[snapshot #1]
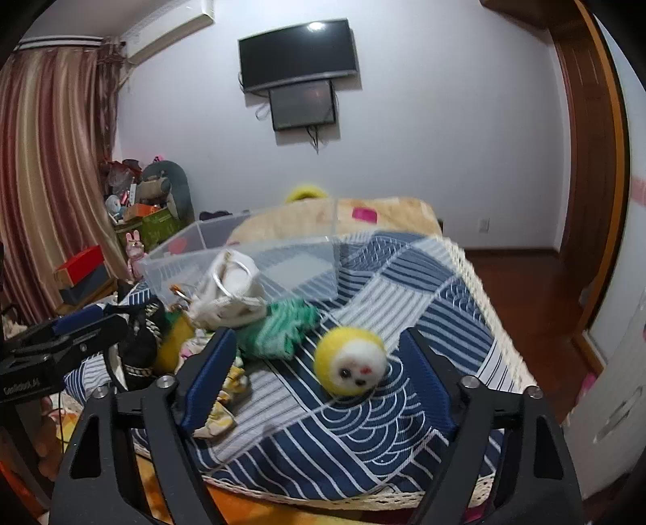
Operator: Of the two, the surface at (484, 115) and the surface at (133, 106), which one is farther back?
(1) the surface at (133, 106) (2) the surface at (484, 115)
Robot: 1
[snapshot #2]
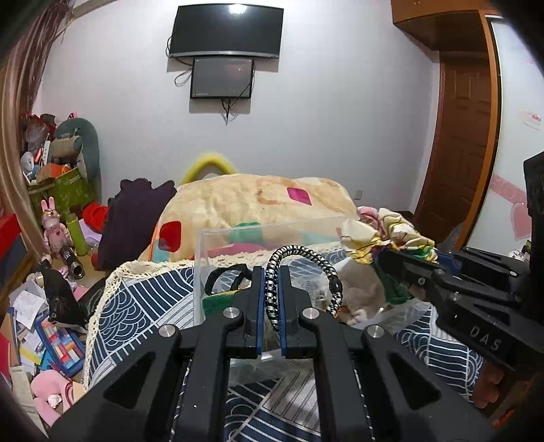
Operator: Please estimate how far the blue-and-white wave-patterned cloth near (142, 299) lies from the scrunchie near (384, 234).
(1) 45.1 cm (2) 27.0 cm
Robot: 2
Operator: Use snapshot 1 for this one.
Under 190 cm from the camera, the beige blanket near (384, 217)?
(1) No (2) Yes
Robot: 2
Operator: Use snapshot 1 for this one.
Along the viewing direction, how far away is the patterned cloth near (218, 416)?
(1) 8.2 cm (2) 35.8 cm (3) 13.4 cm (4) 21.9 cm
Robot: 3
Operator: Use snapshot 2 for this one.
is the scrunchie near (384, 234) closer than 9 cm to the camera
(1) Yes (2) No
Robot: 2
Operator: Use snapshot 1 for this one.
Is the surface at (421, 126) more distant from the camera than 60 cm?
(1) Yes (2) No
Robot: 1
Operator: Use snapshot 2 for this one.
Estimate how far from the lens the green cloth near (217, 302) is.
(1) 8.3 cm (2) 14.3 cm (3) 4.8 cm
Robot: 2
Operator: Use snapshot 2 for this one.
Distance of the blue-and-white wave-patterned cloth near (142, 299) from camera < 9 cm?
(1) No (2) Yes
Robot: 1
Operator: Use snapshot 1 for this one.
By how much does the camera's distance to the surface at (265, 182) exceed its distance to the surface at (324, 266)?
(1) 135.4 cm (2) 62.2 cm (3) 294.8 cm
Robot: 1
